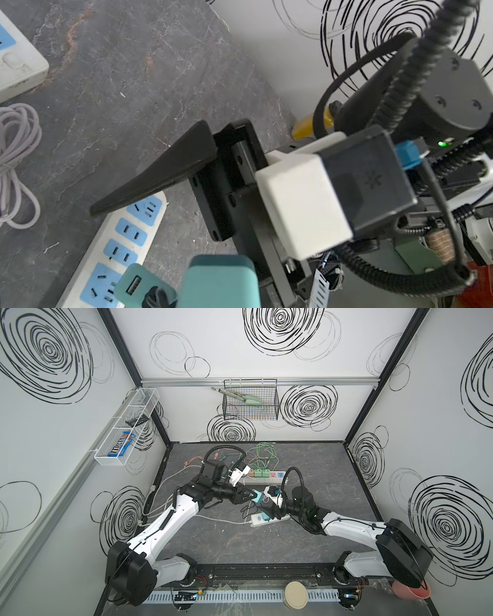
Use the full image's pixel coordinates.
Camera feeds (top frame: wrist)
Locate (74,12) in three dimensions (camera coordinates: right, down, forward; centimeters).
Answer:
(-23.4, -17.8, 39.6)

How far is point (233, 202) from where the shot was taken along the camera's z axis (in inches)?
7.37

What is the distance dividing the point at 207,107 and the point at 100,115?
0.622ft

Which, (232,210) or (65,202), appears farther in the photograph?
(65,202)

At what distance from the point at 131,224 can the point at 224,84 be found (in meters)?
0.337

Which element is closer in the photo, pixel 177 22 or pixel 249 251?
pixel 249 251

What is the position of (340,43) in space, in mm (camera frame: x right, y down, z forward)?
(186, -210, 661)

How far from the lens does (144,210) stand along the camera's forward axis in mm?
320

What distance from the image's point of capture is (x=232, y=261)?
0.357 feet

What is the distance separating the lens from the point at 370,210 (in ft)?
0.355

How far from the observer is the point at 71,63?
0.362 m

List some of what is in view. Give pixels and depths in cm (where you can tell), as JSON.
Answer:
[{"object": "white power strip", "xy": [107, 255], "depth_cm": 27.4}, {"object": "small adapter", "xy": [133, 287]}]

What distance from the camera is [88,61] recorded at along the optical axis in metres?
0.381

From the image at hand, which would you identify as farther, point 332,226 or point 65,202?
point 65,202

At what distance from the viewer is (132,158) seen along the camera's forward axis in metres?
0.369

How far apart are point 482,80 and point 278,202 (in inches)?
6.14

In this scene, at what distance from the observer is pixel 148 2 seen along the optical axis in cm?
51.3
